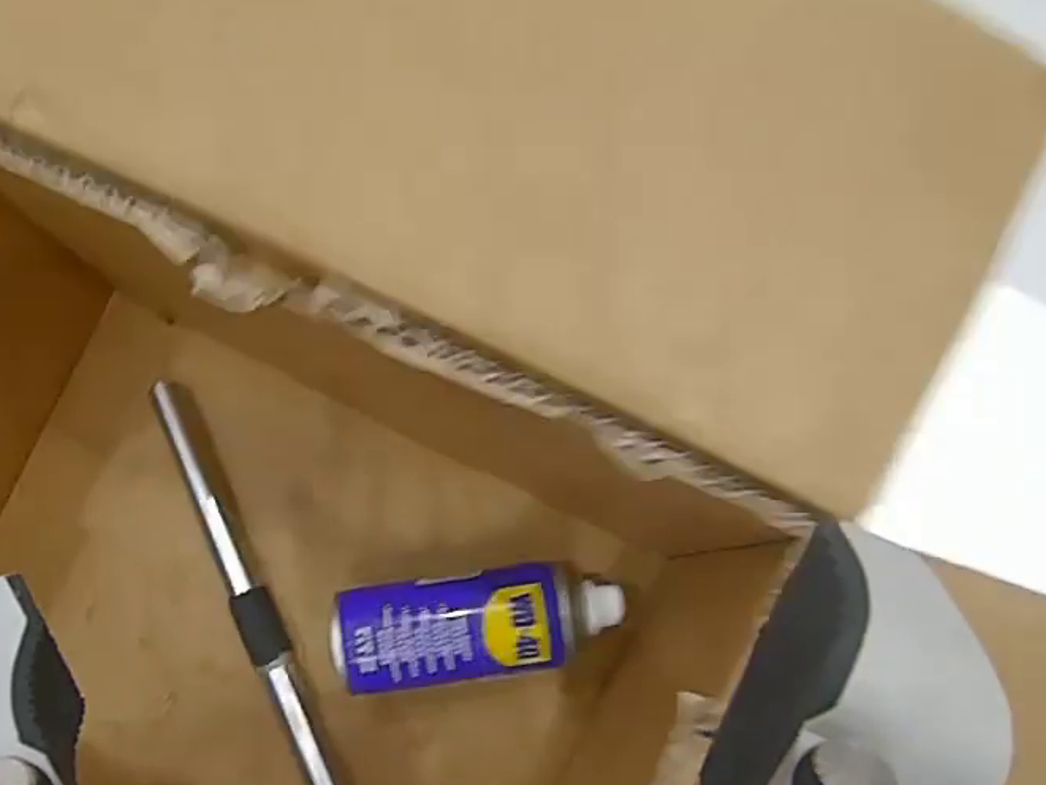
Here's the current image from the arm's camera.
the metal rod camera depth:
33.0 centimeters.
the spray can grip opening:
4.0 centimeters.
object length the spray can:
9.6 centimeters.
the metal rod at pixel (252, 613) to the spray can at pixel (469, 629) dist:
9.8 centimeters.
